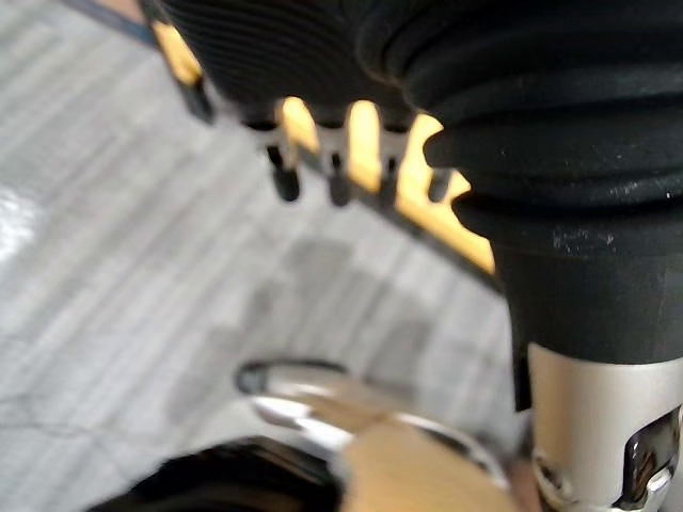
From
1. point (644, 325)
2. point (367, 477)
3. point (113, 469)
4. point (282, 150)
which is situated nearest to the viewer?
point (644, 325)

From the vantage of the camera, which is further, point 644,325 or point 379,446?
point 379,446

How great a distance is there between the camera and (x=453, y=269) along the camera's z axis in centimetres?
61.8

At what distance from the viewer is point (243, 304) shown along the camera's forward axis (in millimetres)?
538

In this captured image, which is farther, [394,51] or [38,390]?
[38,390]

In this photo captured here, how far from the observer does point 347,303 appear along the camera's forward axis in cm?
56.9

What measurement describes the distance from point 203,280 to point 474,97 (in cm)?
54.8

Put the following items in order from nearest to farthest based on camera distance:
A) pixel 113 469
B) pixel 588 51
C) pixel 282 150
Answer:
pixel 588 51 → pixel 282 150 → pixel 113 469

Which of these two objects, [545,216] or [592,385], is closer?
[545,216]

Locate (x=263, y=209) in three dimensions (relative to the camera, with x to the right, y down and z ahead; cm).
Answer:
(-15.7, -9.9, 57.7)

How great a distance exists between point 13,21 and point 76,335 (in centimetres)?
59.5

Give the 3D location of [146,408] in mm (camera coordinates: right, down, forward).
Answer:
(-305, 214, 483)

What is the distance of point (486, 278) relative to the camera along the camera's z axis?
0.626 m

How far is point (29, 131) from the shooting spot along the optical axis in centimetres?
53.8

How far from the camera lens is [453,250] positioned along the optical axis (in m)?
0.626

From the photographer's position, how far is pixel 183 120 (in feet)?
1.929

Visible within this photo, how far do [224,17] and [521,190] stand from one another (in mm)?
77

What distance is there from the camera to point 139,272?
1.714 ft

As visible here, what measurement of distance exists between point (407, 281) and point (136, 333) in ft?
1.492

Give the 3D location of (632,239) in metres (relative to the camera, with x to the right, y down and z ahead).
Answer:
(0.048, -0.004, 0.055)

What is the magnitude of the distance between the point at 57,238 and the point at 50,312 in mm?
117

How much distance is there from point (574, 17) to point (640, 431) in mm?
113

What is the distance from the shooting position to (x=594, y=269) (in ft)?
0.213
